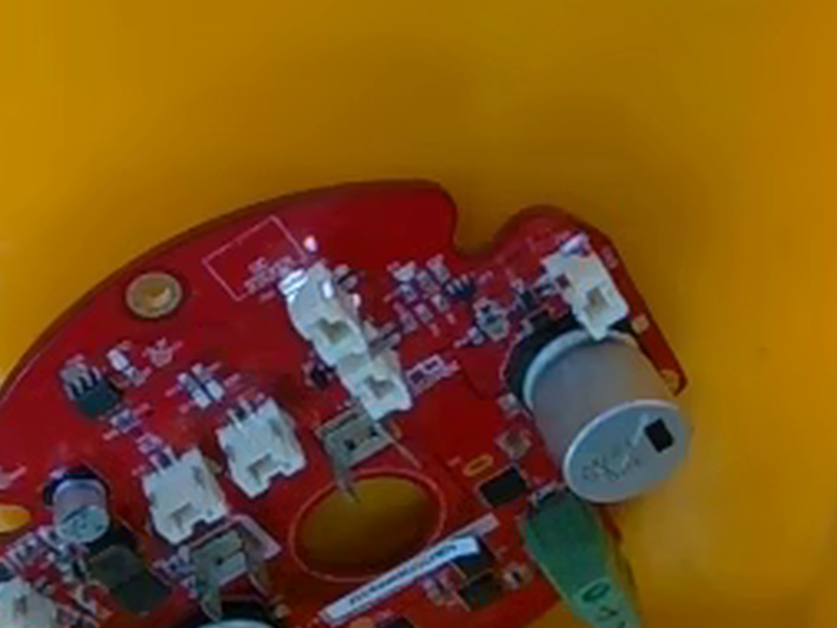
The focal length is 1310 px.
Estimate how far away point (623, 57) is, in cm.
15.6
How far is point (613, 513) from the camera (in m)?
0.19
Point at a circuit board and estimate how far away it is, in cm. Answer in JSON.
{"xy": [213, 414], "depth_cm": 15.8}
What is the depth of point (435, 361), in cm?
15.9
